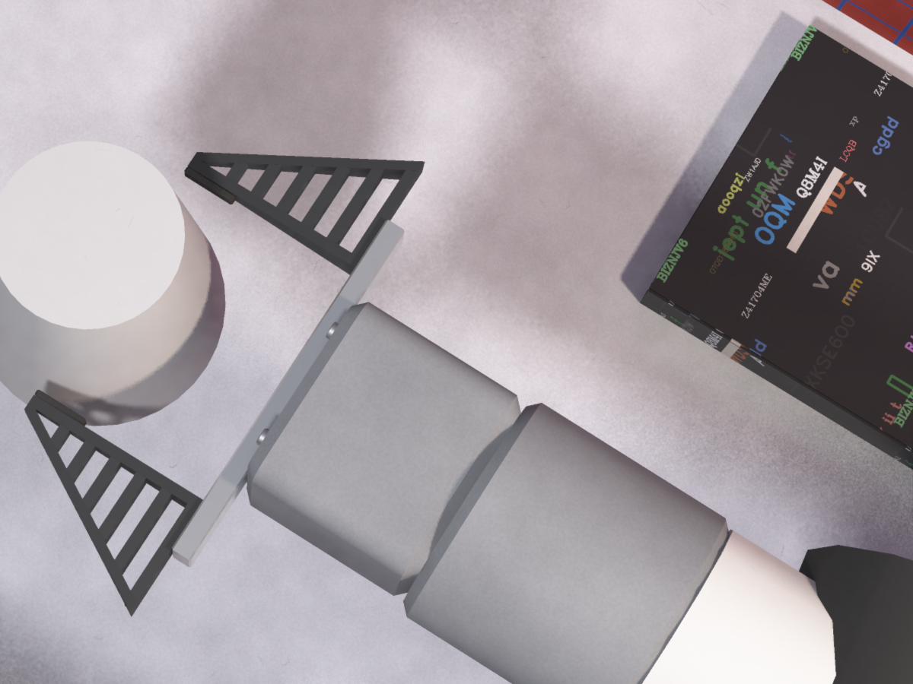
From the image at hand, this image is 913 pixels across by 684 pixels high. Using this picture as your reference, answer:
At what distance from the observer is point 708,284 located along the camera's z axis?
4.021 ft

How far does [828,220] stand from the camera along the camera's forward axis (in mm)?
1237

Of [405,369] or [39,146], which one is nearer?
[405,369]

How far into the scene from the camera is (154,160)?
1.232 m

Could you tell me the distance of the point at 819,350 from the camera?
4.018 ft

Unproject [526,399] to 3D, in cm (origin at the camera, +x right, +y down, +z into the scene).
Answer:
(2.5, 2.1, 122.7)

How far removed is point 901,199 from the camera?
1.242 m

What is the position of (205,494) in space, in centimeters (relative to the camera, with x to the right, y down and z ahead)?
(-9.0, 5.5, 120.5)

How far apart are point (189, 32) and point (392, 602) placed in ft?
0.741

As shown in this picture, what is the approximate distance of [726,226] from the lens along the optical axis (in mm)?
1231

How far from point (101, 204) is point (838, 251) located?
1.423ft

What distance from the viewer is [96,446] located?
2.933 feet

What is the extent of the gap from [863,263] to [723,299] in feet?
0.179

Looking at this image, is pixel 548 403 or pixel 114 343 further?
pixel 548 403

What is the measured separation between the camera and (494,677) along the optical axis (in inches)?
47.34

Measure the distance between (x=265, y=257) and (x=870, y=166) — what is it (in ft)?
0.743

